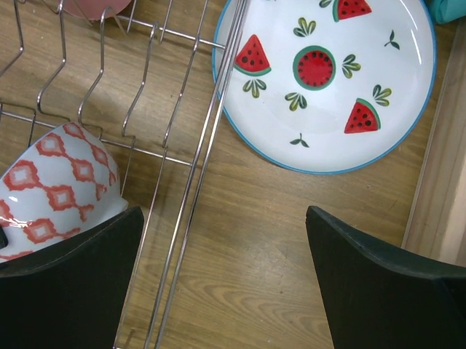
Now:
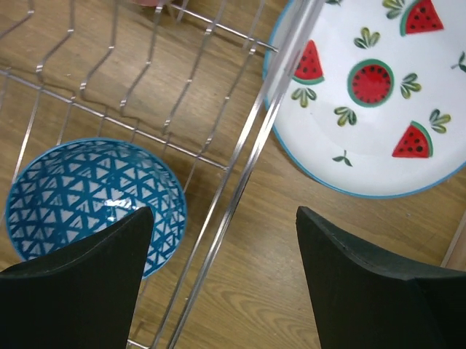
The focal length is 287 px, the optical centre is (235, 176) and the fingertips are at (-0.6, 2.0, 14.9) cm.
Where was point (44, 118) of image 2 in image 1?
[4, 139]
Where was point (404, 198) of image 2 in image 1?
[362, 171]
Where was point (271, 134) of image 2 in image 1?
[228, 127]
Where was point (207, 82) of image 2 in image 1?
[162, 85]
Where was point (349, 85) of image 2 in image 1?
[295, 72]
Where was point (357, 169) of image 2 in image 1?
[314, 149]
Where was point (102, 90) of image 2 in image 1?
[61, 105]
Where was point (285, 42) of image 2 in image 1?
[229, 39]
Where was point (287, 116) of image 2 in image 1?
[241, 108]
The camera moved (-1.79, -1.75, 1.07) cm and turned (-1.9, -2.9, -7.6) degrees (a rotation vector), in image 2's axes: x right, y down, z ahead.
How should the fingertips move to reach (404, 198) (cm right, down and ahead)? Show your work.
In image 1: (362, 171)
Lens distortion: small
Corrected for the turn = (362, 171) rotated by (1.9, 2.9, 7.6) degrees = (380, 180)
Parallax in x = 380 - 404 = -24 px
Pixels from centre = 380 - 235 = 145 px
Depth = (focal length · move right - pixels from centre · move ahead) / parallax = (287 · (-1.79) - 145 · 1.07) / (-24) = (-513.73 - 155.15) / (-24) = -668.88 / (-24) = 27.9 cm
Right of the camera ≈ 16.7 cm
Down from the camera ≈ 2.2 cm
From the fingertips = (right, down, depth) - fingertips = (16.7, 2.2, 27.9) - (-0.6, 2.0, 14.9) = (17.3, 0.2, 13.0) cm
Between the fingers? no
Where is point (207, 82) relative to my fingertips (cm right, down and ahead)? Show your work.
In image 1: (162, 85)
Lens distortion: small
Corrected for the turn = (162, 85) rotated by (1.9, 2.9, 7.6) degrees = (190, 67)
Parallax in x = 190 - 207 = -17 px
Pixels from centre = 190 - 235 = -45 px
Depth = (focal length · move right - pixels from centre · move ahead) / parallax = (287 · (-1.79) - (-45) · 1.07) / (-17) = (-513.73 - (-48.15)) / (-17) = -465.58 / (-17) = 27.4 cm
Right of the camera = (x - centre x) · depth / focal length = (207 - 235) · 27.4 / 287 = -2.7 cm
Down from the camera = (y - centre y) · depth / focal length = (82 - 176) · 27.4 / 287 = -9.0 cm
From the fingertips = (right, down, depth) - fingertips = (-2.7, -9.0, 27.4) - (-0.6, 2.0, 14.9) = (-2.1, -11.0, 12.5) cm
Between the fingers? no
